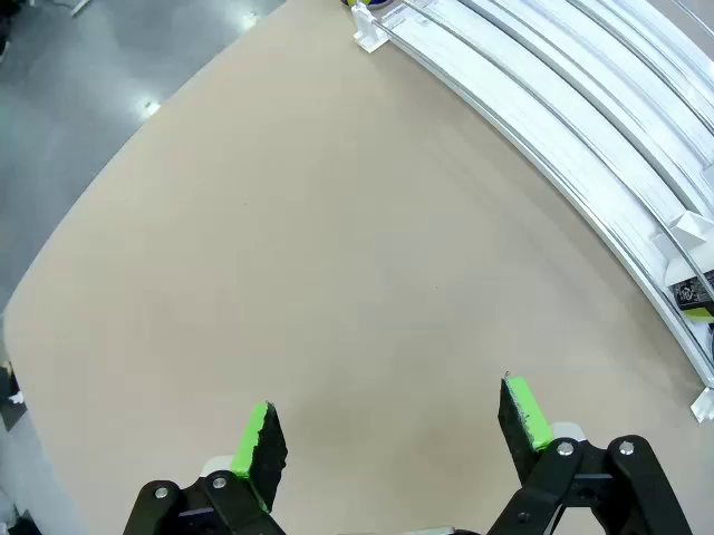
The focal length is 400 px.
does the surface at (476, 485) exceed 6 in in distance from the camera
Yep.
Is the surface at (605, 318) more than 19 in from where the picture was taken?
Nope.
Camera distance of the surface at (423, 480)? A rough figure will do.
9 in.
What's the z-distance of the surface at (382, 182) from the camera? A rough figure will do.
10 in.
